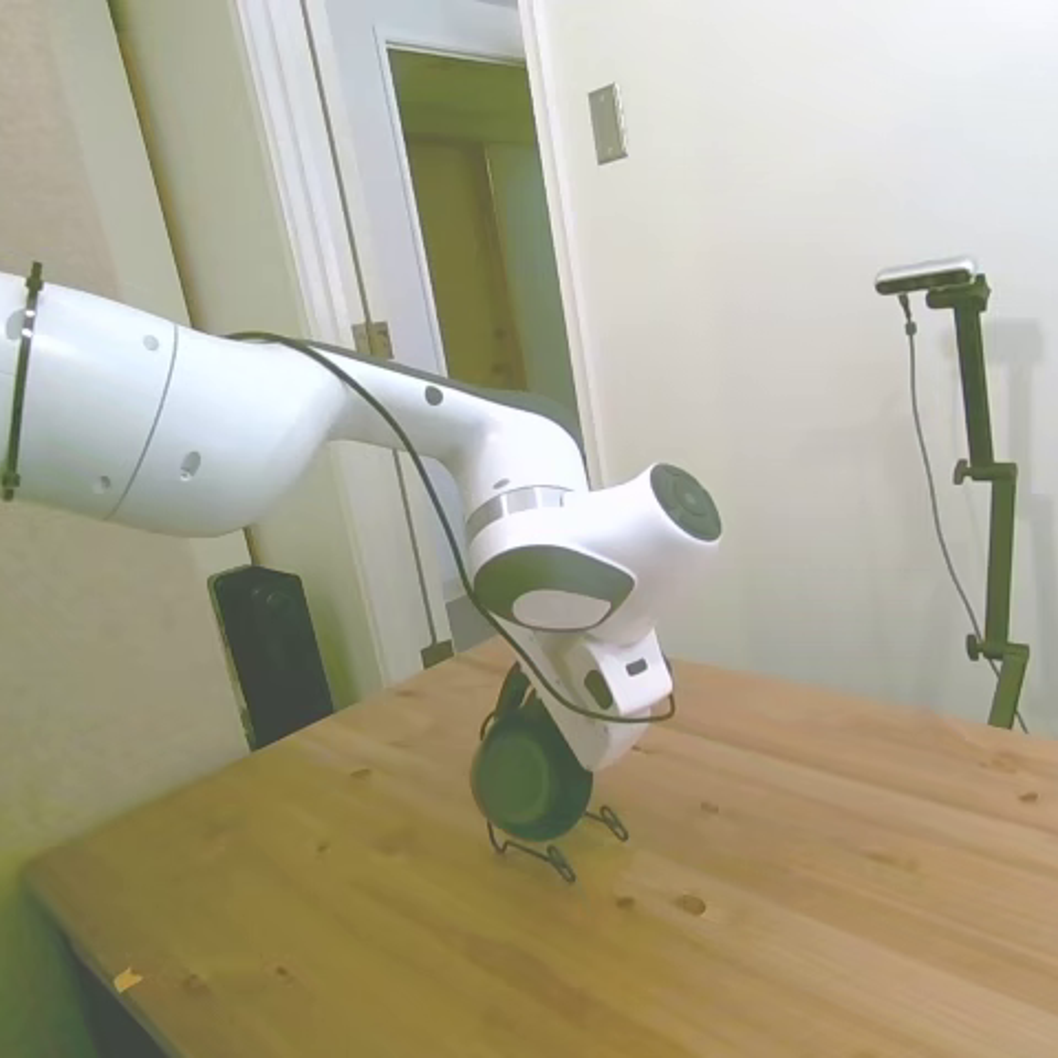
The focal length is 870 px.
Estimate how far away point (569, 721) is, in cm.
73.4
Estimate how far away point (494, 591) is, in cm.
57.7
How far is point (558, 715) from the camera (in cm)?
74.3
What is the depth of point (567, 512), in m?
0.583
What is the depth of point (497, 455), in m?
0.610
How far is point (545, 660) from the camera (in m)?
0.742
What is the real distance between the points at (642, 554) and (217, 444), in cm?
27.5
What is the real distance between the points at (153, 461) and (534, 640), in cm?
38.3
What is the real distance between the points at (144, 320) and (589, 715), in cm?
43.6
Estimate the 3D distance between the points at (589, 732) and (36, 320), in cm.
47.8
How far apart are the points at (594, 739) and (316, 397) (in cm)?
36.3
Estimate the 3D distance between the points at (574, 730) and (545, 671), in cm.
5.6
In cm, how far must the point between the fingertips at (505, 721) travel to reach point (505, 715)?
1.8
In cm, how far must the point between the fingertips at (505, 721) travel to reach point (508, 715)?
2.9
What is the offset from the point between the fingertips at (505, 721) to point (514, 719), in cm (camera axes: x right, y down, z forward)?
1.3, -0.9, -3.2
